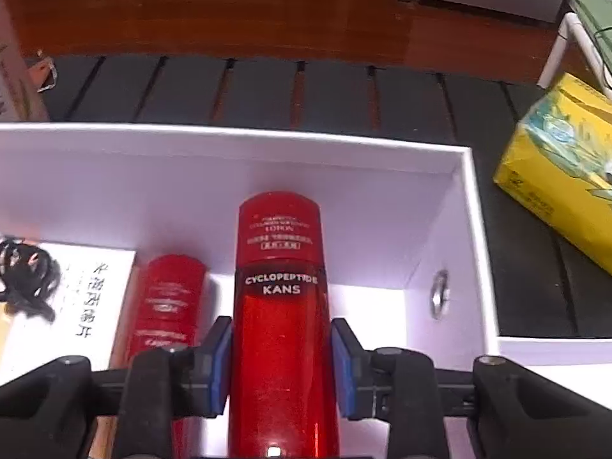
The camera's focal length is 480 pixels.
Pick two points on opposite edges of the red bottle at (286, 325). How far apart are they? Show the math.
Physical span ≈ 2.7 cm
Opposite edges: (233, 325), (328, 325)
Span in pixels = 328 - 233 = 95 px
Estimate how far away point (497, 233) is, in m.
0.284
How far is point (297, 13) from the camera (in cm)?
137.1
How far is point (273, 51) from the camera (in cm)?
125.7
